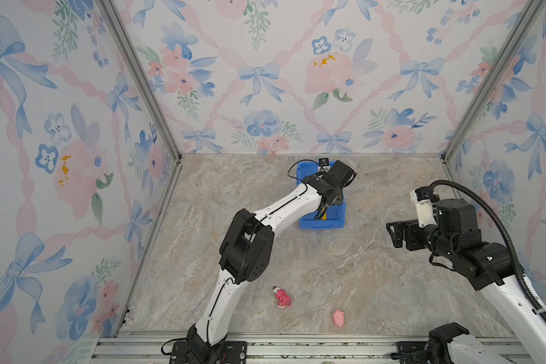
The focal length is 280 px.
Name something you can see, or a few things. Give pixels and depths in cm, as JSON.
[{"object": "pink pig toy", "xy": [338, 316], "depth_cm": 80.8}, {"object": "pink strawberry toy", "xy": [283, 300], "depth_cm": 81.8}]
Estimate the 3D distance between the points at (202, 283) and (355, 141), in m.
0.805
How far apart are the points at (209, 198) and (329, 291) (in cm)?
56.0
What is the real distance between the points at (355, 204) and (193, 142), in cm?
72.2
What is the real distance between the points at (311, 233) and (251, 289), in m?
0.270
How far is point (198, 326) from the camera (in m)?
0.649
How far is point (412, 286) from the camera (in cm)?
87.9
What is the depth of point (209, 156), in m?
1.226
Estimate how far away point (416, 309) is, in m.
0.835
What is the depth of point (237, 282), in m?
0.582
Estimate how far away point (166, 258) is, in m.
0.936
